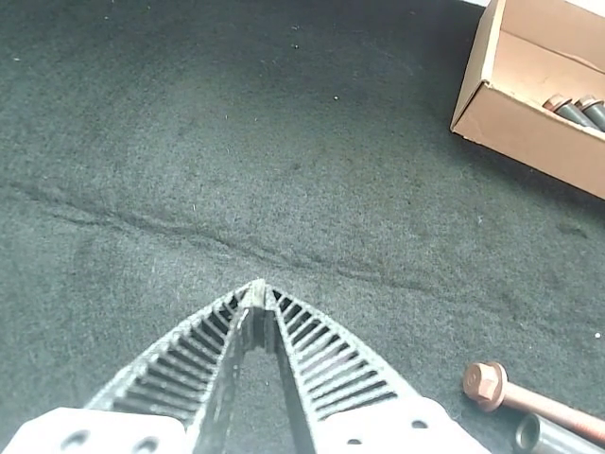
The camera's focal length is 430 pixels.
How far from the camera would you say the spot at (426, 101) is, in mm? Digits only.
347
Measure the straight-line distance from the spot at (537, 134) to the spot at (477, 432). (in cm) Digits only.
20.6
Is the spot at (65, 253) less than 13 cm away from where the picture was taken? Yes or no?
No.
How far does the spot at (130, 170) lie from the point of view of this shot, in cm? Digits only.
26.1
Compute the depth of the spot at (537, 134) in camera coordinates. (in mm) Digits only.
306
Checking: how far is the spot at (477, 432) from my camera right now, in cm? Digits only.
21.9
